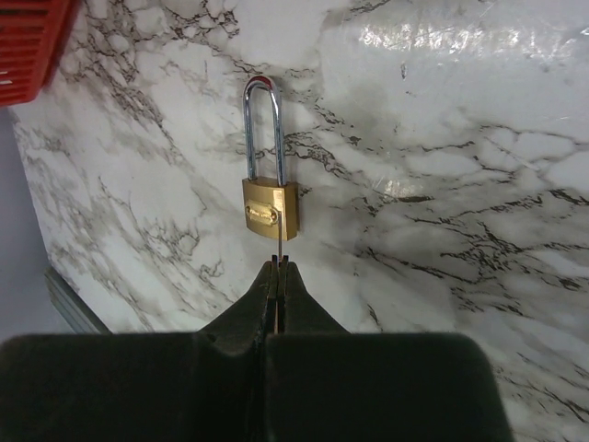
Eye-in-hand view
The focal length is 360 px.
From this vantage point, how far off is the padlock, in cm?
Seen from the camera, the padlock lies at a depth of 17.1 cm.
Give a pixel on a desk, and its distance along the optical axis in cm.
(460, 138), 11.7 cm
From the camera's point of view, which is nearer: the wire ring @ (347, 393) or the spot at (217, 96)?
I don't see the wire ring anywhere in the frame.
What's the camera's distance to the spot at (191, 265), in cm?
Relative to the camera, the spot at (191, 265) sits at a depth of 26.0 cm.
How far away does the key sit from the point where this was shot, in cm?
The distance between the lens and the key is 17.3 cm.
